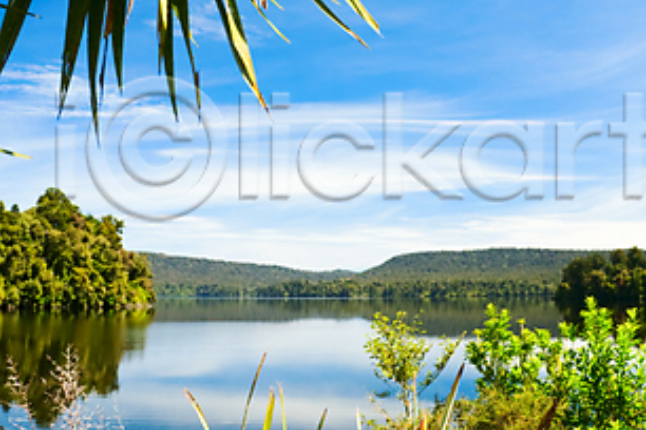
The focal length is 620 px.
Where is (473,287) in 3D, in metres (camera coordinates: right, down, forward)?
(19.31, 9.04, 79.09)

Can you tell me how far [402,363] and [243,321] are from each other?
216 feet

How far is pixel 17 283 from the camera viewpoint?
48254 millimetres

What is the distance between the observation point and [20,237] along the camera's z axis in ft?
158

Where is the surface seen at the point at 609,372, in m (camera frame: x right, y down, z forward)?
(2.67, 1.45, 5.82)

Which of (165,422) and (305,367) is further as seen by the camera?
(305,367)

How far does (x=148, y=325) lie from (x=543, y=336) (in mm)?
49734

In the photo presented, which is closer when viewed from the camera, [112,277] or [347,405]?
[347,405]

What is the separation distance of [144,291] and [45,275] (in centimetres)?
1875

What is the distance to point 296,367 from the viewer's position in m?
29.3

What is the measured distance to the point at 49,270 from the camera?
167ft

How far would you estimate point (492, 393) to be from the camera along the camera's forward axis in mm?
6445

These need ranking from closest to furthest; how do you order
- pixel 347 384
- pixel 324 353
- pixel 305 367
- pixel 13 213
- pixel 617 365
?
pixel 617 365 < pixel 347 384 < pixel 305 367 < pixel 324 353 < pixel 13 213

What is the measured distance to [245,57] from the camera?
2197mm

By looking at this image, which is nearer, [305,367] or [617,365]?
[617,365]

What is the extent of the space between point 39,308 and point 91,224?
35.0ft

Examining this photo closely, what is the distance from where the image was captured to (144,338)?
40.3m

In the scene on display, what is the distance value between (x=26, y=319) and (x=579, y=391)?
145 ft

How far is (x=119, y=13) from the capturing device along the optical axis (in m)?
2.00

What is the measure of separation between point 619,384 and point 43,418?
49.6ft

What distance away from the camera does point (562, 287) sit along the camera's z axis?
60.0 m

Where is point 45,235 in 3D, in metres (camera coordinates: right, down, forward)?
(-22.32, 1.41, 51.70)

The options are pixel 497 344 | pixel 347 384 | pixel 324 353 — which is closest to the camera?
pixel 497 344
